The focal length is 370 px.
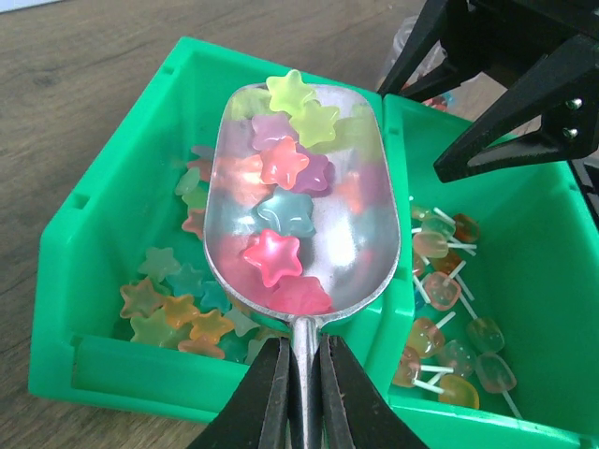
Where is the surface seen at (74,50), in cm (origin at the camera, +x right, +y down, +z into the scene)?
(-18.8, -14.5, 29.7)

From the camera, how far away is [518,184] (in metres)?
0.243

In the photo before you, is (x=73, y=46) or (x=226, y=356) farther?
(x=73, y=46)

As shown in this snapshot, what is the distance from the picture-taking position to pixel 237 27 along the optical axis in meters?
0.375

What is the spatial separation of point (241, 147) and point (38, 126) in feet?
0.654

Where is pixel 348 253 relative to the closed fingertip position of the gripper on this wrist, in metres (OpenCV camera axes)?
(0.013, -0.027, 0.015)

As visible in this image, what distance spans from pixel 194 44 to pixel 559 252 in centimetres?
23.3

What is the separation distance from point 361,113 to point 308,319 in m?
0.086

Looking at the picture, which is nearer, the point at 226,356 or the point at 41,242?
the point at 41,242

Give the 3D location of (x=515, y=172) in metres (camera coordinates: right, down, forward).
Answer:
(0.139, -0.036, 0.238)

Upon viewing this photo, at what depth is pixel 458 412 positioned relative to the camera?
5.94 inches

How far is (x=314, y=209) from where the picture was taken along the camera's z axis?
119mm

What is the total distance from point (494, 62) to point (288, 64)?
0.685 feet

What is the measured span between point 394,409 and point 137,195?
0.149 m

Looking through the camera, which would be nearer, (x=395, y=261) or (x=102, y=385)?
(x=395, y=261)

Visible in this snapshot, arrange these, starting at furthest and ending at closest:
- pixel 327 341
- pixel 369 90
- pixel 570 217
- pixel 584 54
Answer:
pixel 369 90
pixel 570 217
pixel 584 54
pixel 327 341

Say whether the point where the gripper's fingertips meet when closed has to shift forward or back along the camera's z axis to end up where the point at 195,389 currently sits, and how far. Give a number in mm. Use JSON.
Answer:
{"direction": "forward", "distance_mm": 48}

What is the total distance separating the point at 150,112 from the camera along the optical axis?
6.56 inches

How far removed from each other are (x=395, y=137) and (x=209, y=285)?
0.418 feet

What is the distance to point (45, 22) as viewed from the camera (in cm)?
30.9

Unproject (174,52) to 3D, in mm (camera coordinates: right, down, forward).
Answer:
(-69, -93, 194)

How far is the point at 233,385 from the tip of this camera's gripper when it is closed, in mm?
63

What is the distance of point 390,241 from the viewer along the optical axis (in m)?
0.108

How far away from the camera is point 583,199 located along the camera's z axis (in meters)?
0.204

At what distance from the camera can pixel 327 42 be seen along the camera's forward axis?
0.400m

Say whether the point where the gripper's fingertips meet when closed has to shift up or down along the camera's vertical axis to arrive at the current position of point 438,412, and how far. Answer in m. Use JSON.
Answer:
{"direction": "down", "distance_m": 0.041}

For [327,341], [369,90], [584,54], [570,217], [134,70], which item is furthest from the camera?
[369,90]
